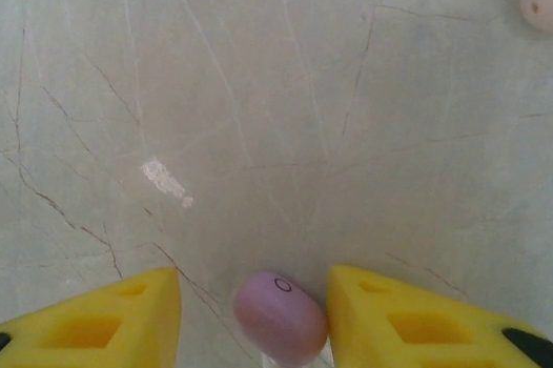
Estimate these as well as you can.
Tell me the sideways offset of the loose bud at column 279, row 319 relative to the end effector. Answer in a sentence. My estimate is 0.6 cm to the right.
